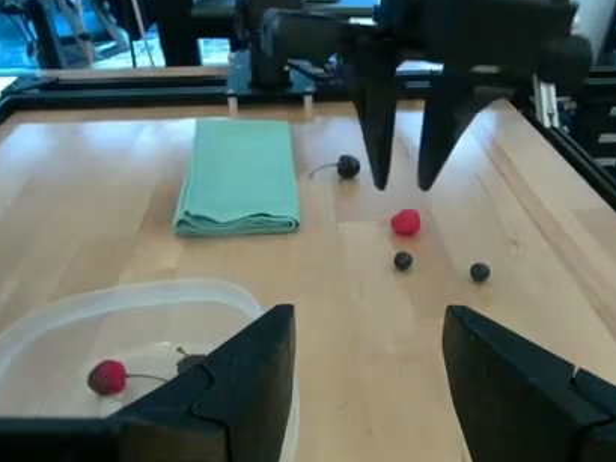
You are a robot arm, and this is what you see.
Suppose a robot must pull the red berry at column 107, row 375, not push it, so it ends up further off-centre in the image. Which side of the red berry should the gripper hold, right or left?
Answer: left
To get the red berry farther from the gripper, should someone slide it right or left in the camera image?
Answer: left
